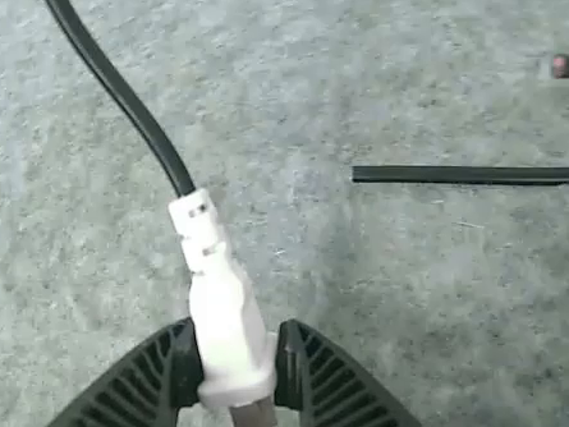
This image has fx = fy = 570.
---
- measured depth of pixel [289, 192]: 18 cm
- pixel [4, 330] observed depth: 19 cm
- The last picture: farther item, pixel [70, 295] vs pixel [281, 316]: Pixel [70, 295]
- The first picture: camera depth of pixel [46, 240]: 20 cm
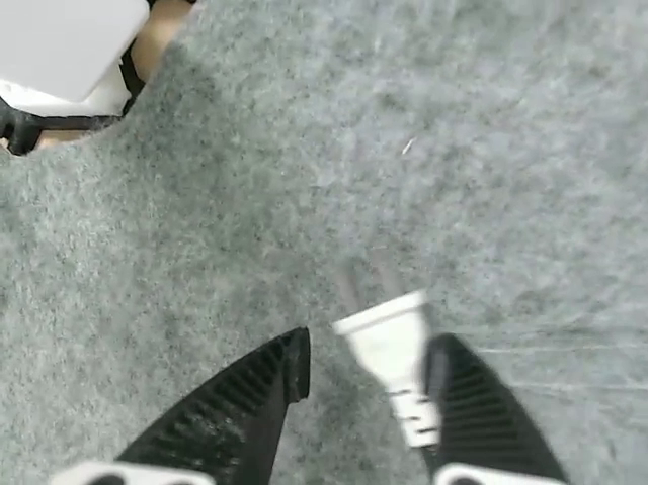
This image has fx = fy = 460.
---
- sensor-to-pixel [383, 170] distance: 13 cm
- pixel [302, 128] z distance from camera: 14 cm
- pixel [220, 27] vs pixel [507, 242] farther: Pixel [220, 27]
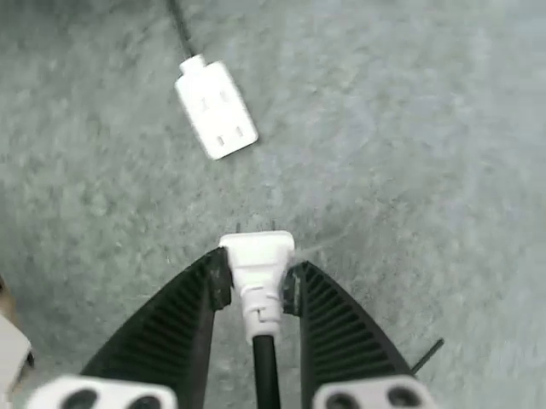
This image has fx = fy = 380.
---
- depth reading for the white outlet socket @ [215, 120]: 22 cm
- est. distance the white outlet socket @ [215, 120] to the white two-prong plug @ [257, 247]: 11 cm
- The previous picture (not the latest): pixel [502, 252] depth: 12 cm
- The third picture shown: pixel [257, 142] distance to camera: 25 cm
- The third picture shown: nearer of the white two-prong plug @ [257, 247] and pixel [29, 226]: The white two-prong plug @ [257, 247]
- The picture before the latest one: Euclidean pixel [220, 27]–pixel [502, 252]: 11 cm
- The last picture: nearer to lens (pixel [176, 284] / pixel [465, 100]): Pixel [176, 284]
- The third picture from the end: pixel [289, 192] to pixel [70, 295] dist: 8 cm
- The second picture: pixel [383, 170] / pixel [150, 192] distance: 8 cm
